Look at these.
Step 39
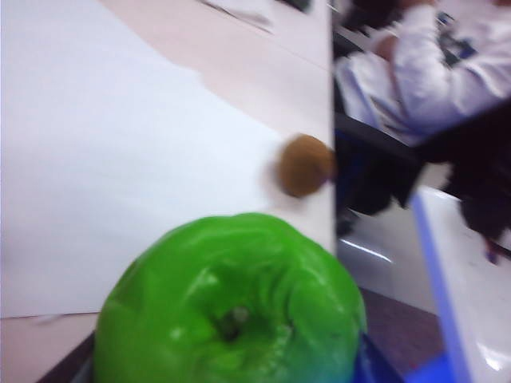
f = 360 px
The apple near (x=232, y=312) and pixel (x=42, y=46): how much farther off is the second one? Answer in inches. Depth difference is 10.9 in.
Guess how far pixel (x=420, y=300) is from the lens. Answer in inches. Approximately 57.8 in.
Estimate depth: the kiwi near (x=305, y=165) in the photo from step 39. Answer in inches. The depth is 13.4 in.
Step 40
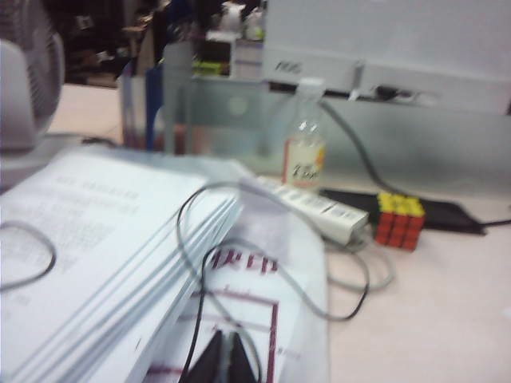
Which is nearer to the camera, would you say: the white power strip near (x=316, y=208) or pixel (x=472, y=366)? Pretty sure it's pixel (x=472, y=366).
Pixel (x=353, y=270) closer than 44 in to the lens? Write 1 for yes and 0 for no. 1
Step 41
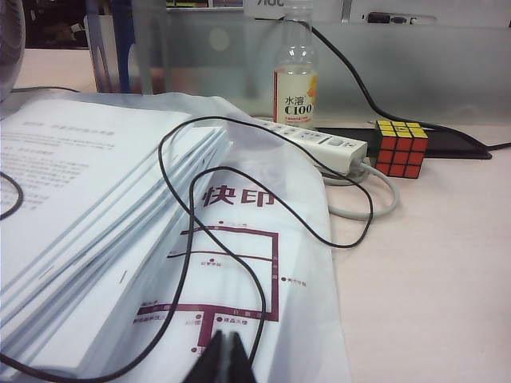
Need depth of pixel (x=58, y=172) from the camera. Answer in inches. The camera is 12.1 in from pixel (x=58, y=172).
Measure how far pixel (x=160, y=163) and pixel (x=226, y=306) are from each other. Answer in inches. 5.1 in or so.
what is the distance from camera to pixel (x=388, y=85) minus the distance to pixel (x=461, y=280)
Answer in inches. Depth difference is 12.4 in.
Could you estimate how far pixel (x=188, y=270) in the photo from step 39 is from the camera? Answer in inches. Depth: 3.3 in.
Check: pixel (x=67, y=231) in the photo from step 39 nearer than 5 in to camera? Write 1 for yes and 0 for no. 0
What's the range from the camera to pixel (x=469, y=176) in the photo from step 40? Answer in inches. 27.2 in or so.
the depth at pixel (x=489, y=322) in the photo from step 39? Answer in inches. Estimated at 15.1 in.
